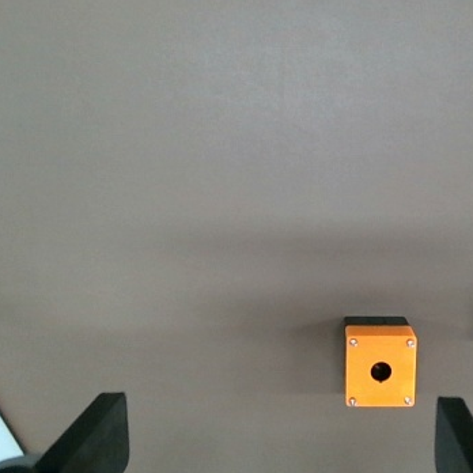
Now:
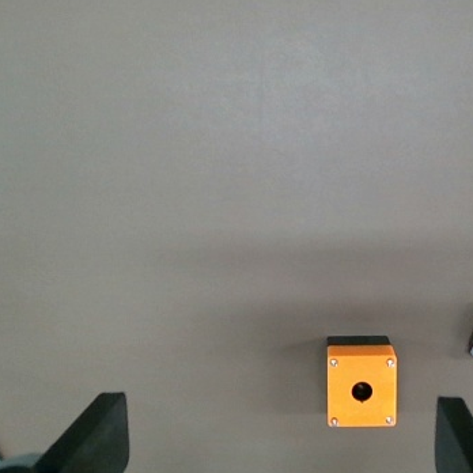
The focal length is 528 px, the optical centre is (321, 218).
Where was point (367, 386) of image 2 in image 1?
[386, 366]
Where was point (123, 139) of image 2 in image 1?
[140, 112]
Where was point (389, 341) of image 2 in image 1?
[407, 322]
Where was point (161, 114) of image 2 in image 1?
[179, 88]
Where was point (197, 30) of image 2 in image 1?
[218, 1]
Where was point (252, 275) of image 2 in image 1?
[270, 253]
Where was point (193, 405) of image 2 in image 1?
[208, 384]
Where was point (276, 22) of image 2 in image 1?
out of view
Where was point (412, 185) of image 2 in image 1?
[434, 165]
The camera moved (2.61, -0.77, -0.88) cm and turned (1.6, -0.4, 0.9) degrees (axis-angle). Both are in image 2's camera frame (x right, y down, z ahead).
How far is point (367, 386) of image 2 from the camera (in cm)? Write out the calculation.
Match in image 1: (386, 366)
Lens distortion: small
Without the rotation = (386, 366) rotated by (-1.6, 0.4, -0.9) degrees = (393, 381)
Shift in x = 393 - 367 = 26 px
Pixels from centre = 393 - 321 = 72 px
Depth = (focal length × move right - pixels from centre × move ahead) / shift = (528 × 2.61 - 72 × (-0.88)) / 26 = (1378.08 - (-63.36)) / 26 = 1441.44 / 26 = 55.4 cm
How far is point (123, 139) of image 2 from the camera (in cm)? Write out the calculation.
Match in image 1: (140, 112)
Lens distortion: small
Without the rotation = (140, 112) rotated by (-1.6, 0.4, -0.9) degrees = (144, 130)
Shift in x = 144 - 123 = 21 px
Pixels from centre = 144 - 321 = -177 px
Depth = (focal length × move right - pixels from centre × move ahead) / shift = (528 × 2.61 - (-177) × (-0.88)) / 21 = (1378.08 - 155.76) / 21 = 1222.32 / 21 = 58.2 cm
